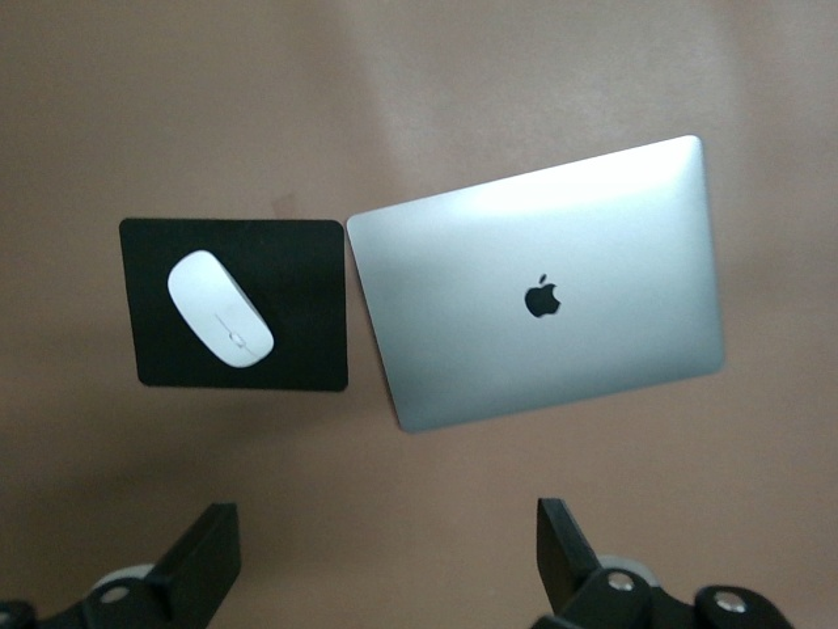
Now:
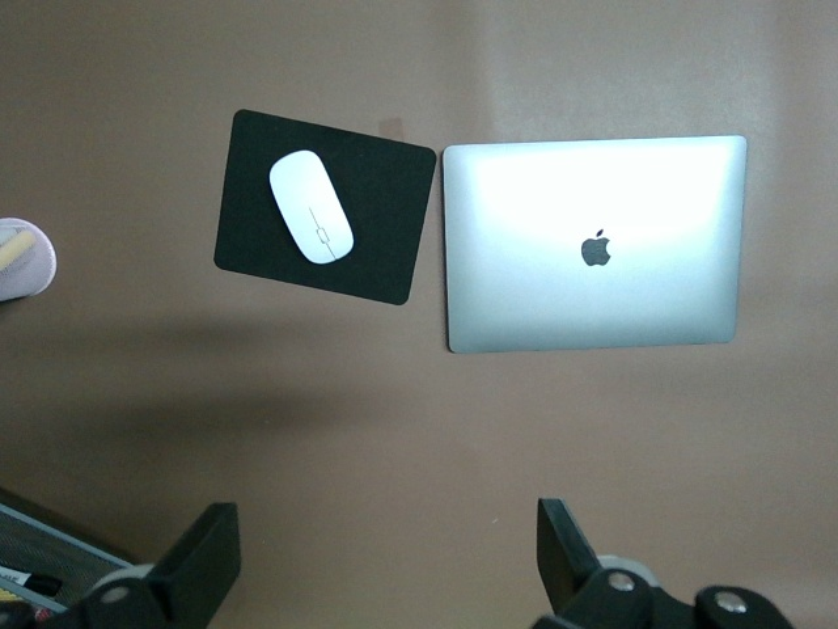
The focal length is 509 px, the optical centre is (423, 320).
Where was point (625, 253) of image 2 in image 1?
[576, 296]
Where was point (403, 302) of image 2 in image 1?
[343, 387]
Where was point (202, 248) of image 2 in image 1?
[124, 370]
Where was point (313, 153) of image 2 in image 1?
[208, 252]
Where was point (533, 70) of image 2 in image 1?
[430, 108]
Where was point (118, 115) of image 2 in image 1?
[3, 250]
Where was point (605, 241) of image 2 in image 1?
[551, 287]
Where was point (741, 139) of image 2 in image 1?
[692, 139]
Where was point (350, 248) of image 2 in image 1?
[271, 345]
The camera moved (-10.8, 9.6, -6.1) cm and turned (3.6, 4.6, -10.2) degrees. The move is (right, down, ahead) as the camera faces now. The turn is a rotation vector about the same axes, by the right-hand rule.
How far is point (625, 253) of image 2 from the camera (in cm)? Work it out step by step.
Same point in image 1: (576, 296)
Lens distortion: small
Corrected for the turn = (576, 296) rotated by (-3.6, -4.6, 10.2) degrees = (532, 351)
Shift in y = 351 - 253 = 98 px
Pixels from centre = 351 - 320 = 31 px
Depth = (focal length * move down - pixels from centre * move ahead) / shift = (509 * 9.6 - 31 * (-6.1)) / 98 = (4886.4 - (-189.1)) / 98 = 5075.5 / 98 = 51.8 cm
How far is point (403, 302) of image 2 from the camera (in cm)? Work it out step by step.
Same point in image 1: (343, 387)
Lens distortion: small
Corrected for the turn = (343, 387) rotated by (-3.6, -4.6, 10.2) degrees = (286, 402)
Shift in x = 286 - 403 = -117 px
Pixels from centre = 286 - 423 = -137 px
Depth = (focal length * move right - pixels from centre * move ahead) / shift = (509 * (-10.8) - (-137) * (-6.1)) / (-117) = (-5497.2 - 835.7) / (-117) = -6332.9 / (-117) = 54.1 cm
